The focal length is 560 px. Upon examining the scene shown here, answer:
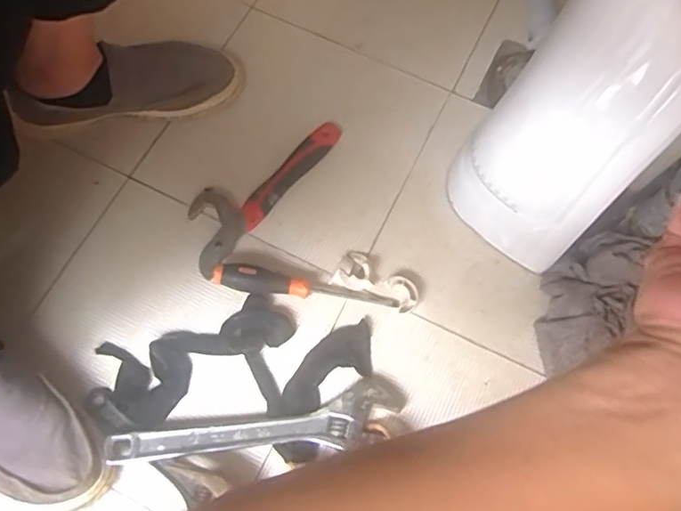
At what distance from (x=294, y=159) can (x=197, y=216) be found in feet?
0.434

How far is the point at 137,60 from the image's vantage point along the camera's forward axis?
667 millimetres

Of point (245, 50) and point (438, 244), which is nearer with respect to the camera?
point (438, 244)

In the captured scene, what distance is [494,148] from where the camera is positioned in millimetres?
573

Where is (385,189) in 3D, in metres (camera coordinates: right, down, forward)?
(0.055, -0.080, 0.675)

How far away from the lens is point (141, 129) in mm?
687

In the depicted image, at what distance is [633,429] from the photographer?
0.605ft

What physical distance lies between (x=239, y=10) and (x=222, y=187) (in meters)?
0.272

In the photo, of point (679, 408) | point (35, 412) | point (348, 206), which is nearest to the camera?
point (679, 408)

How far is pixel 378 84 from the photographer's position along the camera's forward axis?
2.400 feet

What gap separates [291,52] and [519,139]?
1.144 ft

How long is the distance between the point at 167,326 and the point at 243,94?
306mm

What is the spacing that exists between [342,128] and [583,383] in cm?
54.5

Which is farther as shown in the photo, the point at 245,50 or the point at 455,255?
the point at 245,50

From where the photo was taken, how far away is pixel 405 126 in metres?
0.706

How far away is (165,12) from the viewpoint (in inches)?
29.79

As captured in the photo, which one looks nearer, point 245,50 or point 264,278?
point 264,278

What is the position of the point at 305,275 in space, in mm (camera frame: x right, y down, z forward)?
(-39, 23, 631)

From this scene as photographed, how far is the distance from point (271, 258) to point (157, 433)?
0.218 metres

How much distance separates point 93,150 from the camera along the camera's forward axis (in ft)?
2.218

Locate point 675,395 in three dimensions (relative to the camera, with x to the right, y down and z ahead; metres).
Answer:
(0.111, 0.046, 0.187)

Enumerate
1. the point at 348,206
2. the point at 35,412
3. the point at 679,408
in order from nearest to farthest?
1. the point at 679,408
2. the point at 35,412
3. the point at 348,206

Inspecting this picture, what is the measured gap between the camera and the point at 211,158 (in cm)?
68.1
